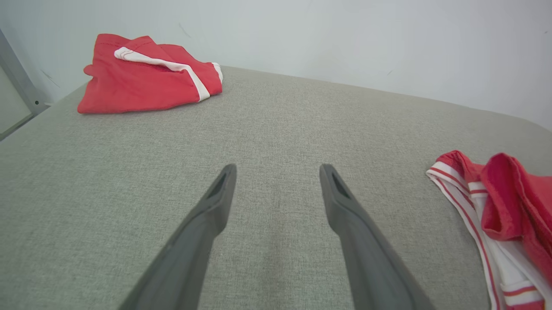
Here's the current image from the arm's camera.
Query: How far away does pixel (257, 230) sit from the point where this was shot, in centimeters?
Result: Somewhere near 16.9 centimeters.
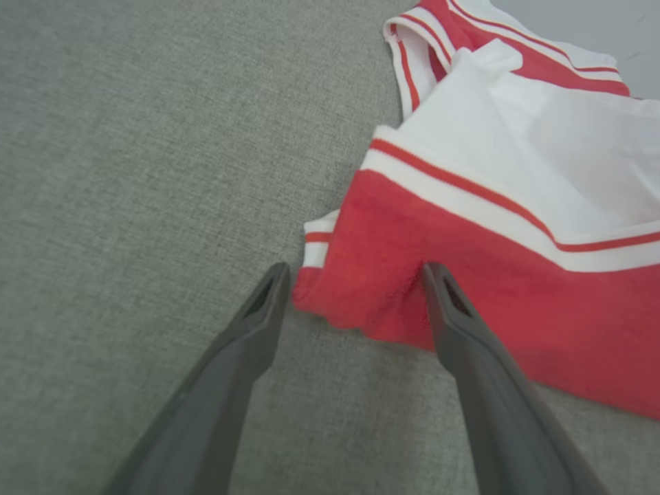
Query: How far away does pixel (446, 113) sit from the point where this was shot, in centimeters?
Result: Somewhere near 11.8 centimeters.
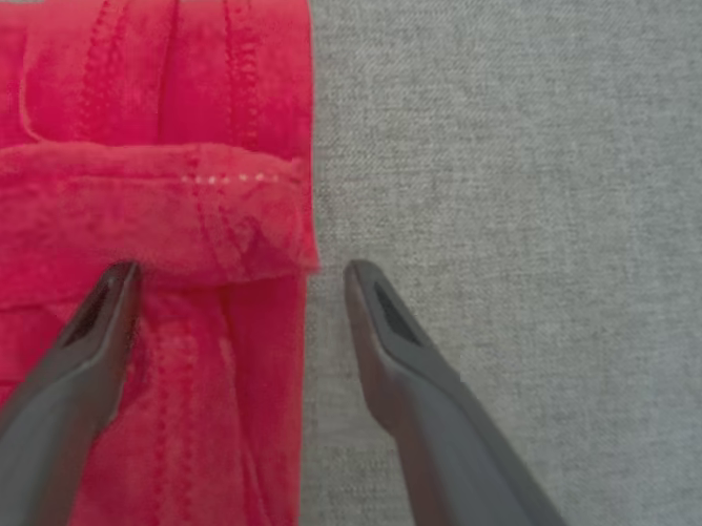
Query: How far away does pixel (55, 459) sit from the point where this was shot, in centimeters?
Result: Somewhere near 6.2 centimeters.
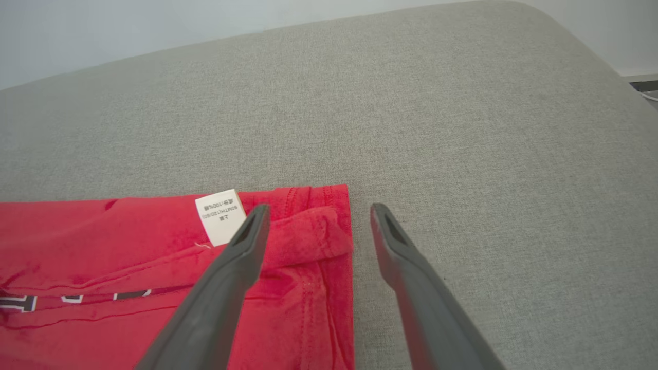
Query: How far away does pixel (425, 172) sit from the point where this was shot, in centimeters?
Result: Somewhere near 19.2 centimeters.
